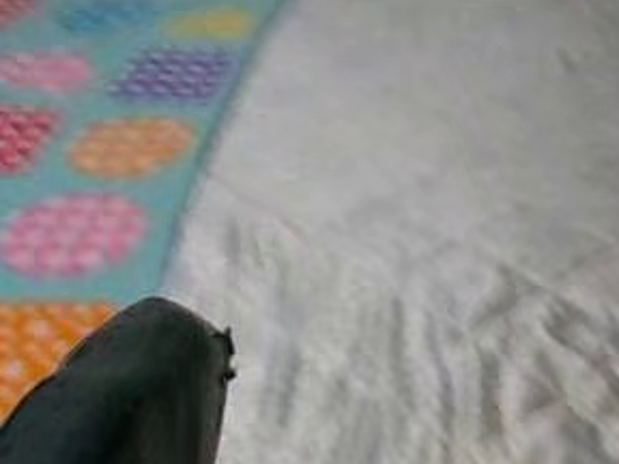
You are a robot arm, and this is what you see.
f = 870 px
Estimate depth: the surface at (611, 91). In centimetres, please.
103.2
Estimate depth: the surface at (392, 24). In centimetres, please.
122.9
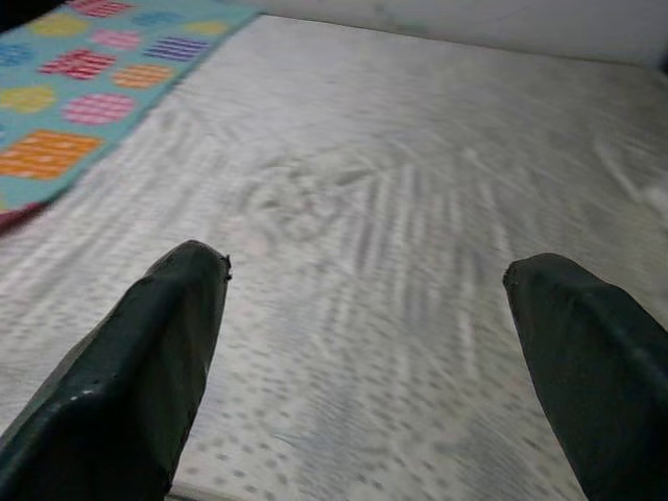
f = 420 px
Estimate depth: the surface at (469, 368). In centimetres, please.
47.8
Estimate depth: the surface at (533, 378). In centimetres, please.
9.4
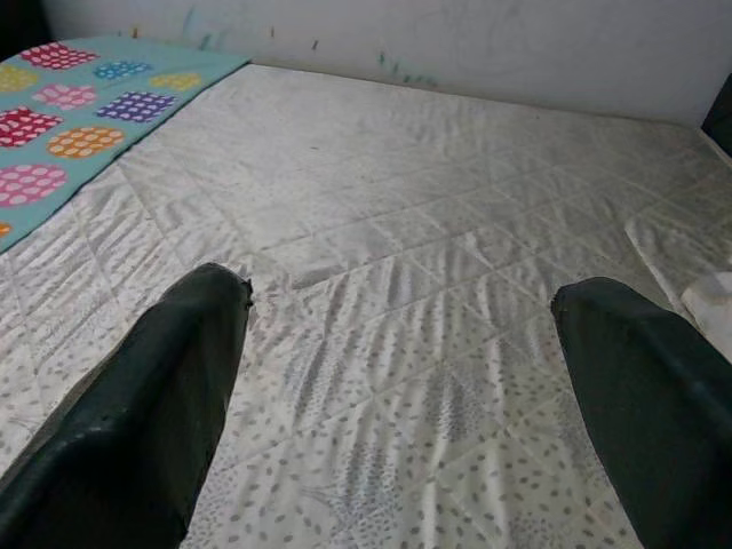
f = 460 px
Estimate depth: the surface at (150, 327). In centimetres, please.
7.1
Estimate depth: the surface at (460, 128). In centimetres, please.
106.2
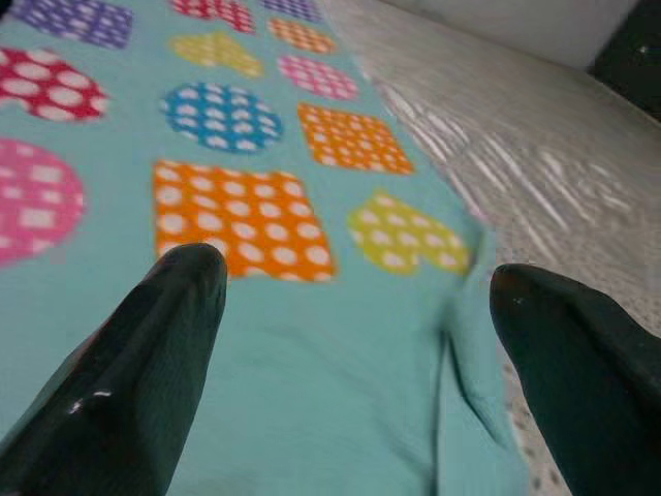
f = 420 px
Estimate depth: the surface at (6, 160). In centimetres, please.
30.7
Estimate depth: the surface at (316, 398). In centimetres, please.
24.9
